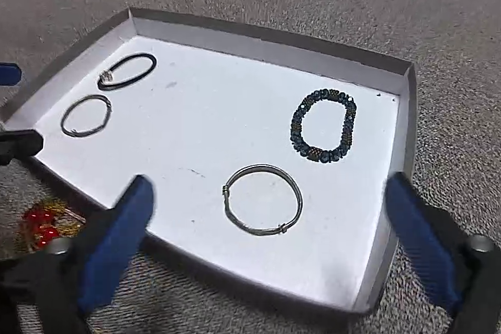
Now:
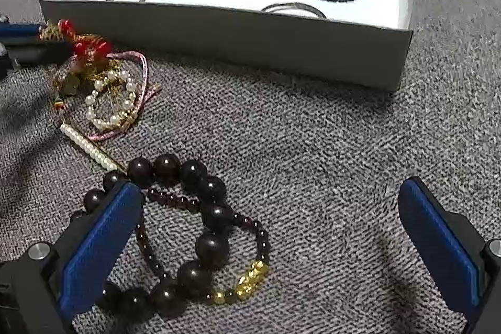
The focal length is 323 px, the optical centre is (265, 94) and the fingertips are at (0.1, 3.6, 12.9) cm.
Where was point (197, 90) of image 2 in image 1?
[161, 287]
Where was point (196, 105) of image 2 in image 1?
[161, 302]
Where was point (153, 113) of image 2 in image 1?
[121, 296]
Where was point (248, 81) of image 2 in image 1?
[210, 291]
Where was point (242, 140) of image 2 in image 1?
out of view
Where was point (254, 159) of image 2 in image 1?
out of view
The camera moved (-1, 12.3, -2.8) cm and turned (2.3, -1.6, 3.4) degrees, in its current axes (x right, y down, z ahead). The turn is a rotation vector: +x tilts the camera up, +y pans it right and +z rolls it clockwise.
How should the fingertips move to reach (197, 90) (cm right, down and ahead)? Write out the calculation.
In image 1: (161, 287)
Lens distortion: too large to triangulate
Depth ≈ 18.1 cm
Right of the camera = (x - centre x) · depth / focal length = (197 - 265) · 18.1 / 323 = -3.8 cm
Down from the camera = (y - centre y) · depth / focal length = (90 - 94) · 18.1 / 323 = -0.2 cm
From the fingertips = (right, down, depth) - fingertips = (-3.8, -0.2, 18.1) - (0.1, 3.6, 12.9) = (-3.9, -3.8, 5.2) cm
Between the fingers? no
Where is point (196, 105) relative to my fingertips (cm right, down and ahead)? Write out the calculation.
In image 1: (161, 302)
Lens distortion: too large to triangulate
Depth ≈ 17.7 cm
Right of the camera = (x - centre x) · depth / focal length = (196 - 265) · 17.7 / 323 = -3.8 cm
Down from the camera = (y - centre y) · depth / focal length = (105 - 94) · 17.7 / 323 = 0.6 cm
From the fingertips = (right, down, depth) - fingertips = (-3.8, 0.6, 17.7) - (0.1, 3.6, 12.9) = (-3.9, -3.0, 4.8) cm
Between the fingers? no
